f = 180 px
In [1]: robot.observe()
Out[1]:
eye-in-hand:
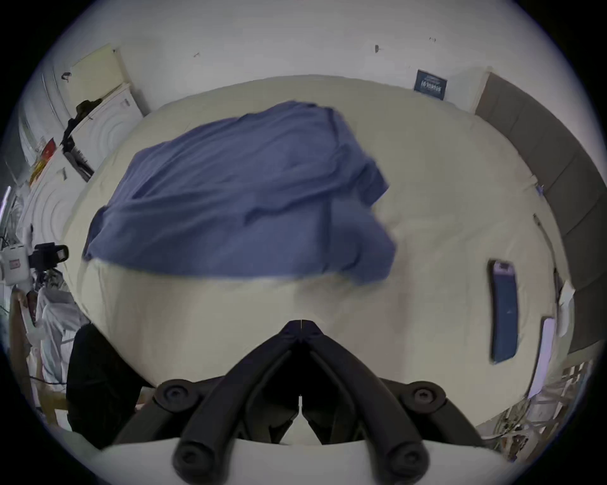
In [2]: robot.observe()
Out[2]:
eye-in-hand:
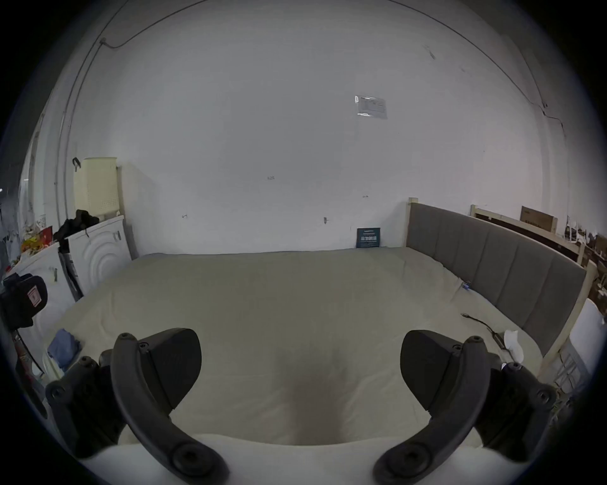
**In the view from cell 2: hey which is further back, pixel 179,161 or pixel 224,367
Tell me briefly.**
Pixel 179,161 is deeper.

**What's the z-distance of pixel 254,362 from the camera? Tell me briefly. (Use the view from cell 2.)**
The depth is 379 millimetres.

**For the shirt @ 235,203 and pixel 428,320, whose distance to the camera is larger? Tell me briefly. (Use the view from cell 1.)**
That's the shirt @ 235,203.

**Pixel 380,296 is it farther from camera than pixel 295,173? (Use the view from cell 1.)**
nope

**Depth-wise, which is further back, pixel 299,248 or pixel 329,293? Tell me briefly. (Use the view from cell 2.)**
Pixel 299,248 is further away.

